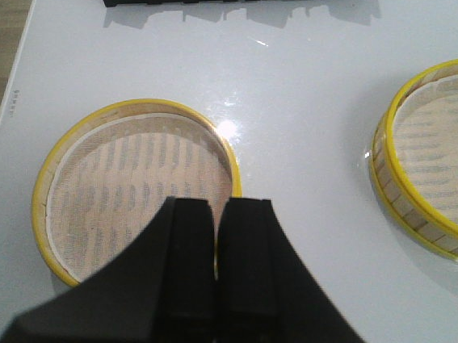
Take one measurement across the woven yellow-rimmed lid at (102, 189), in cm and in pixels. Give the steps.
Actual size ≈ 21.8 cm
Opposite edges: (33, 221), (220, 136)
Apparent size = √((220 − 33)² + (221 − 136)²) = 205 px
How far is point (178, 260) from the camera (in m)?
0.086
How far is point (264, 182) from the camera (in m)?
0.478
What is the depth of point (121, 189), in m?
0.466
